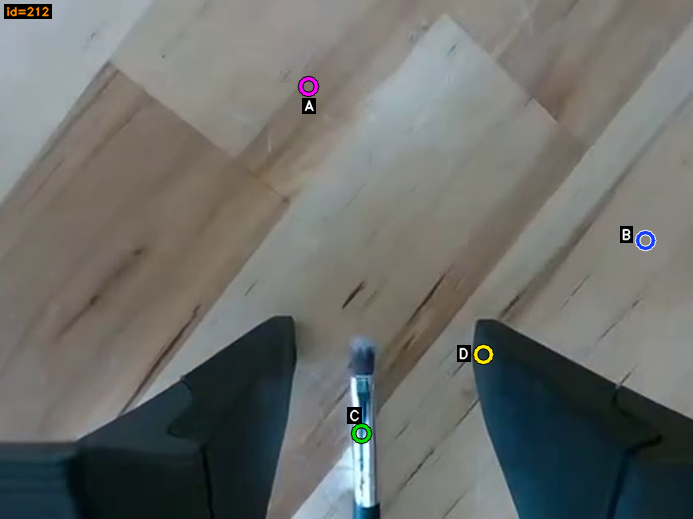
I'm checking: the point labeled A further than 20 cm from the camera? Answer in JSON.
{"answer": false}

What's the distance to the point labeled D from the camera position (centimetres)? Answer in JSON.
{"answer_cm": 10.1}

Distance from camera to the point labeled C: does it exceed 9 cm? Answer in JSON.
{"answer": true}

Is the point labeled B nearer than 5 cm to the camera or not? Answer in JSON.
{"answer": false}

